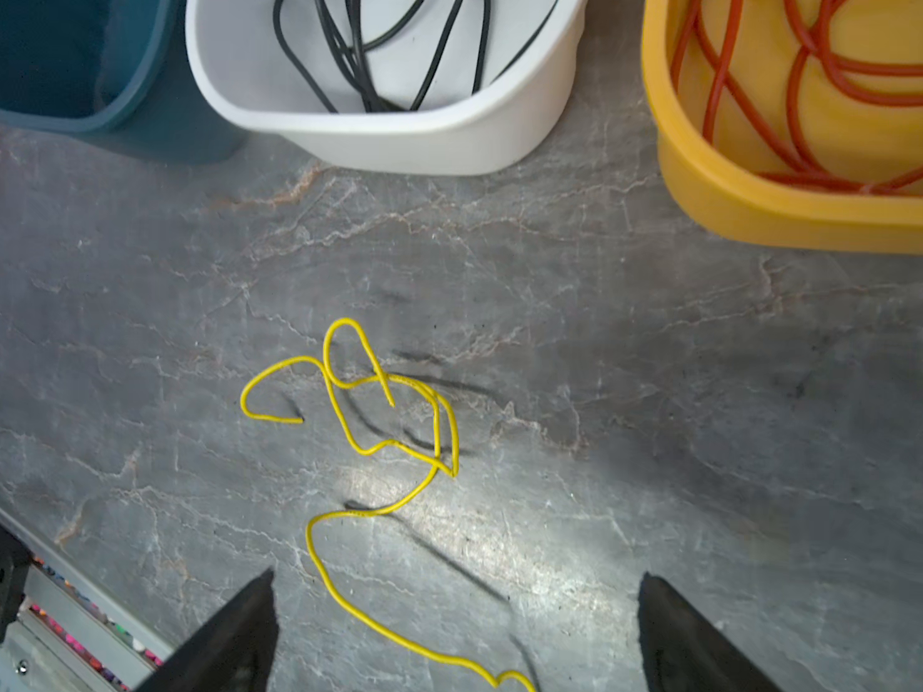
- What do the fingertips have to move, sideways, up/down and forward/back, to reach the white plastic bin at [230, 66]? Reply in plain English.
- Estimate: 9.5 cm to the left, 11.2 cm up and 15.4 cm forward.
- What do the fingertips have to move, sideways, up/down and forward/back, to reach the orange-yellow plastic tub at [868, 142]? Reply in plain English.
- Estimate: 14.7 cm to the right, 8.5 cm up and 10.1 cm forward.
